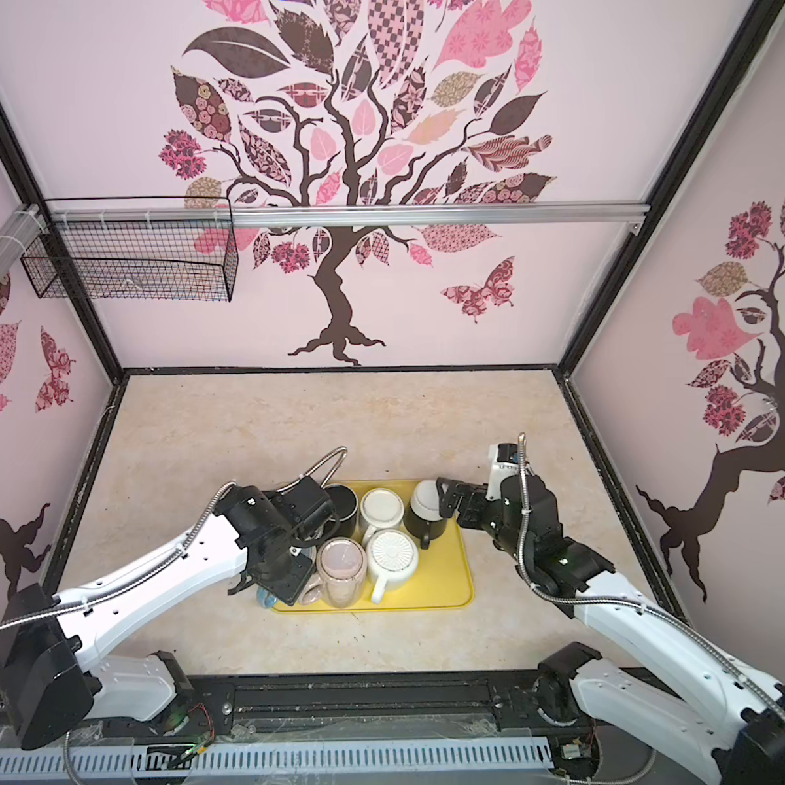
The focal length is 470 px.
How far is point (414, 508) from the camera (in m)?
0.893
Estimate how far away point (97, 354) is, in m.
1.178
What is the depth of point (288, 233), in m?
1.004
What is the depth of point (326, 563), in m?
0.784
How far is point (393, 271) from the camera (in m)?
1.083
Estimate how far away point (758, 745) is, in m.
0.395
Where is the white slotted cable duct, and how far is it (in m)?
(485, 750), 0.719 m
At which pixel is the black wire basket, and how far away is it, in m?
(84, 246), 0.966 m
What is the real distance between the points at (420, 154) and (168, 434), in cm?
78.9
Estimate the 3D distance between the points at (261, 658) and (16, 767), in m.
0.383
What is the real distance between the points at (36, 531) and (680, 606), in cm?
125.4
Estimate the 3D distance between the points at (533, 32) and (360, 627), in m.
1.012
